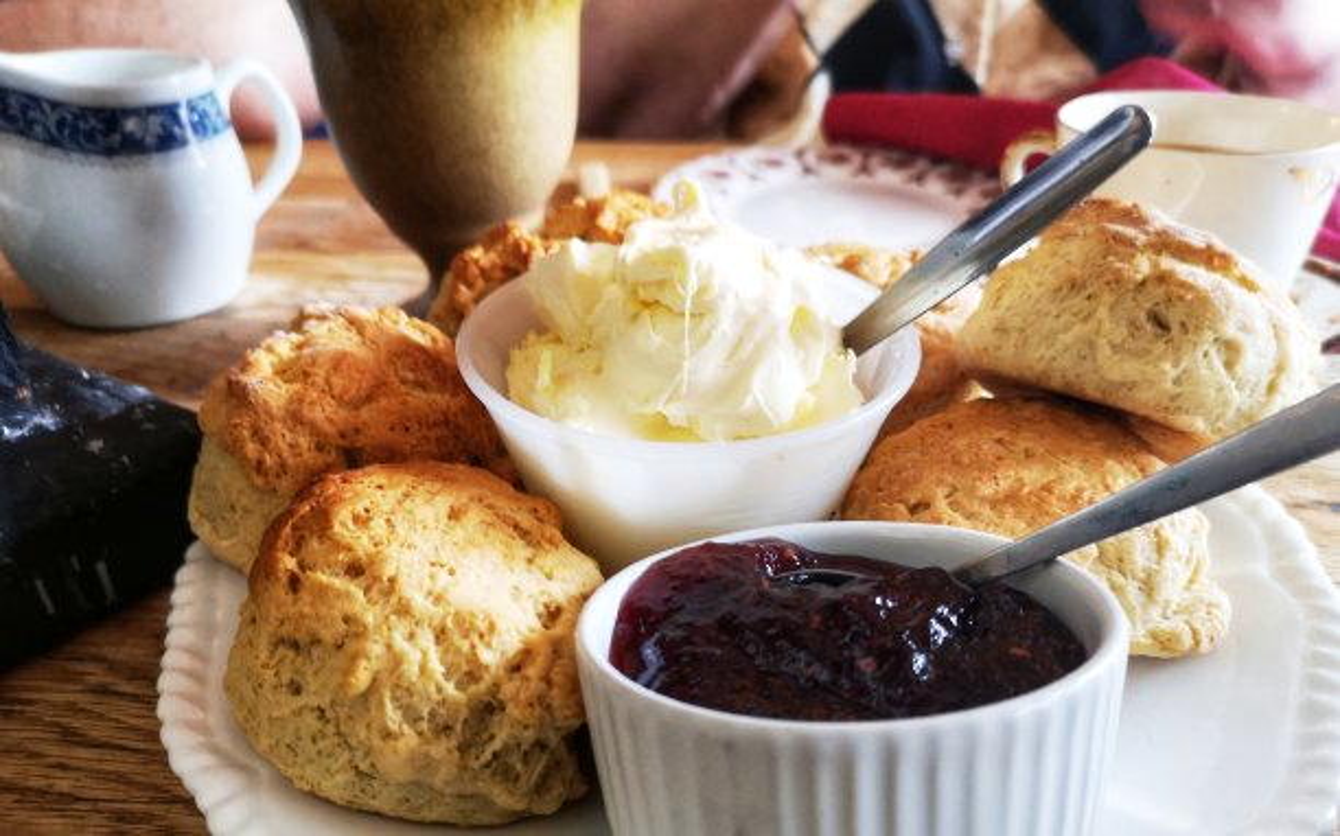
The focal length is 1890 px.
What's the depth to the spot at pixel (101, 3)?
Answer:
Approx. 69.5 cm
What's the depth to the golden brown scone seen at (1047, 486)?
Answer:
Approx. 32.9 cm
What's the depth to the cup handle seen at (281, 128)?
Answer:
Approx. 51.9 cm
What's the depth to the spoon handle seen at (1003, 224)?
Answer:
Approx. 33.2 cm
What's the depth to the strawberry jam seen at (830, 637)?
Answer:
Approx. 27.9 cm
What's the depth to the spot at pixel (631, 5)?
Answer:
Approx. 74.3 cm
